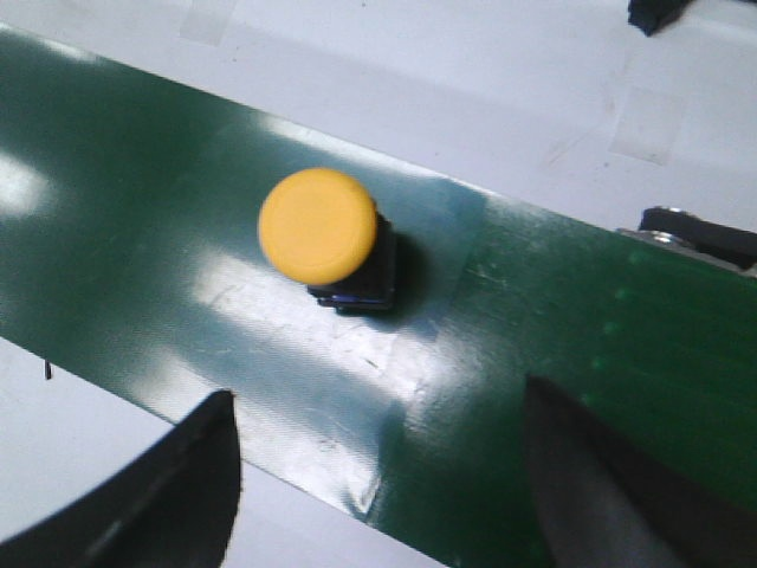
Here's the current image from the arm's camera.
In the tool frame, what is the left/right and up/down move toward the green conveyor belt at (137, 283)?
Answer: Left 11.5 centimeters / down 3.1 centimeters.
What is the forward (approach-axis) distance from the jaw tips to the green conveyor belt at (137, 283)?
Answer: Approximately 15.4 centimeters.
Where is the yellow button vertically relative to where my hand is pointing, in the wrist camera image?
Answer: Up 2.5 centimeters.
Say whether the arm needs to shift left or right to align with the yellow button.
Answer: Left.
